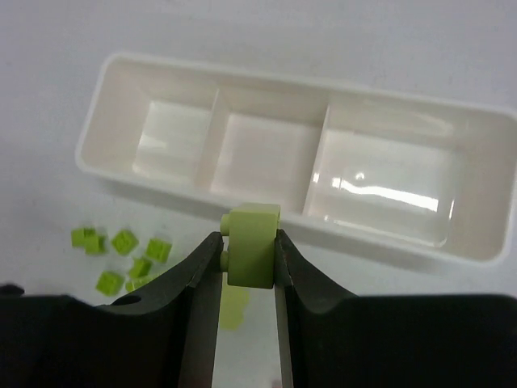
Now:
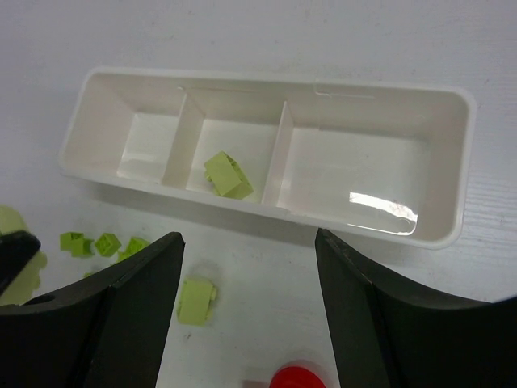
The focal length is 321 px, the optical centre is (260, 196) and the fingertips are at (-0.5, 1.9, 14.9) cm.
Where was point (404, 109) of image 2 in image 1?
[452, 124]
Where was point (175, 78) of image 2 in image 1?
[211, 72]
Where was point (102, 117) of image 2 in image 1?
[121, 106]
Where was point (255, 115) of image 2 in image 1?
[288, 115]
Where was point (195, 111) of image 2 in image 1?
[224, 107]
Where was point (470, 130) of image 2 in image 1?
out of view
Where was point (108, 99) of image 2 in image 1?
[127, 86]
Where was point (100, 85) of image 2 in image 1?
[120, 72]
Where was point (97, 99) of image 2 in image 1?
[116, 87]
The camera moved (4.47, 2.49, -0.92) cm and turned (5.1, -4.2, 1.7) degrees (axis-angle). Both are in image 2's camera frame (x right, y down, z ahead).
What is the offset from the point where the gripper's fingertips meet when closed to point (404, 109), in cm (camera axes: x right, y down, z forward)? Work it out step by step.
In image 1: (452, 124)
Lens distortion: small
Without the rotation = (452, 124) rotated by (-5.1, 4.2, -1.7) degrees = (480, 145)
Disparity in x = 480 − 404 = 76 px
Pixels from centre = 480 − 260 = 220 px
Depth = (focal length × move right − pixels from centre × move ahead) / disparity = (321 × 4.47 − 220 × (-0.92)) / 76 = (1434.87 − (-202.4)) / 76 = 1637.27 / 76 = 21.5 cm
Right of the camera = (x − centre x) × depth / focal length = (404 − 260) × 21.5 / 321 = 9.6 cm
Down from the camera = (y − centre y) × depth / focal length = (109 − 196) × 21.5 / 321 = -5.8 cm
From the fingertips = (right, down, depth) − fingertips = (9.6, -5.8, 21.5) − (-0.5, 1.9, 14.9) = (10.1, -7.7, 6.6) cm
Between the fingers? no
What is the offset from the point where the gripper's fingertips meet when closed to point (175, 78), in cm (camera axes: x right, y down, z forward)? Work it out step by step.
In image 1: (211, 72)
Lens distortion: small
Without the rotation = (211, 72) rotated by (-5.1, 4.2, -1.7) degrees = (233, 106)
Disparity in x = 233 − 175 = 58 px
Pixels from centre = 233 − 260 = -27 px
Depth = (focal length × move right − pixels from centre × move ahead) / disparity = (321 × 4.47 − (-27) × (-0.92)) / 58 = (1434.87 − 24.84) / 58 = 1410.03 / 58 = 24.3 cm
Right of the camera = (x − centre x) × depth / focal length = (175 − 260) × 24.3 / 321 = -6.4 cm
Down from the camera = (y − centre y) × depth / focal length = (78 − 196) × 24.3 / 321 = -8.9 cm
From the fingertips = (right, down, depth) − fingertips = (-6.4, -8.9, 24.3) − (-0.5, 1.9, 14.9) = (-5.9, -10.8, 9.4) cm
Between the fingers? no
